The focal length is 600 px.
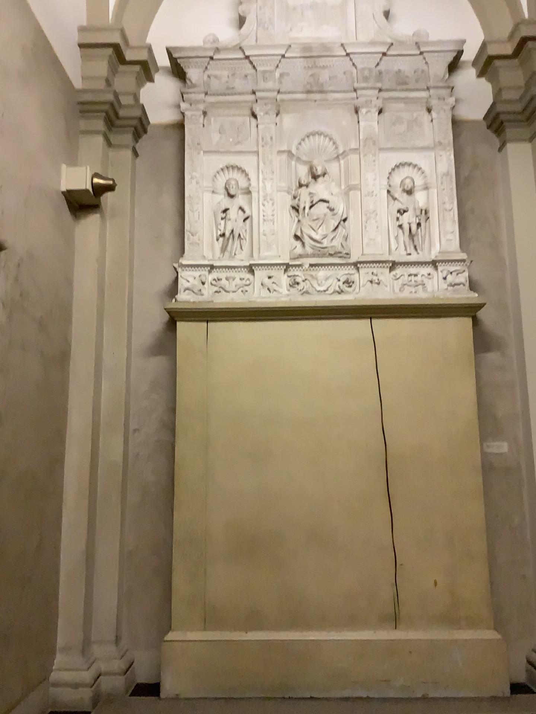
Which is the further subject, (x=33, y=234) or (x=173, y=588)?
(x=173, y=588)

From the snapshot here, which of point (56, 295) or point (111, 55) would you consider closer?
point (56, 295)

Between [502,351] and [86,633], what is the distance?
355cm

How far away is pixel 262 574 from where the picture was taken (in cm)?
403

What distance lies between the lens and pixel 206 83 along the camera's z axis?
4.75m

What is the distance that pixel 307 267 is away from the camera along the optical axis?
175 inches

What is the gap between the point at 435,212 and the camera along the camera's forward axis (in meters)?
4.49

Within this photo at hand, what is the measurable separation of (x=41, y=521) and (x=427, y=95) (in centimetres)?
419

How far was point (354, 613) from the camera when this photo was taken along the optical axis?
3.96 meters

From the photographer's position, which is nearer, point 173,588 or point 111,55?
point 173,588

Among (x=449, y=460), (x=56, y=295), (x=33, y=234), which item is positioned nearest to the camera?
(x=33, y=234)

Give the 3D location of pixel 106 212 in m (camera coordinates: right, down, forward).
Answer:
(-1.23, -1.05, 4.55)

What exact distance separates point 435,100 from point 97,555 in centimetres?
426

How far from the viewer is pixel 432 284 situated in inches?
172

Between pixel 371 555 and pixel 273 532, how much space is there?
68 cm

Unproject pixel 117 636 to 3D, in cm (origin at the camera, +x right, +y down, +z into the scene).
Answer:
(-103, 198, 411)

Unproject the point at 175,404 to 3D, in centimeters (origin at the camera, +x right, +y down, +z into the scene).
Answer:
(-66, 40, 429)

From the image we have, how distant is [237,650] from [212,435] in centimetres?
141

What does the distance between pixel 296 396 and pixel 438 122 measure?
2.44 metres

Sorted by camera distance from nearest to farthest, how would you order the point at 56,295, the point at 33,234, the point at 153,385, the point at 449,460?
the point at 33,234
the point at 56,295
the point at 449,460
the point at 153,385

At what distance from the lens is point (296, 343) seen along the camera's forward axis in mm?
4309

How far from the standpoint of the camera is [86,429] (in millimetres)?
4203

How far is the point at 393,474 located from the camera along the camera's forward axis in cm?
412
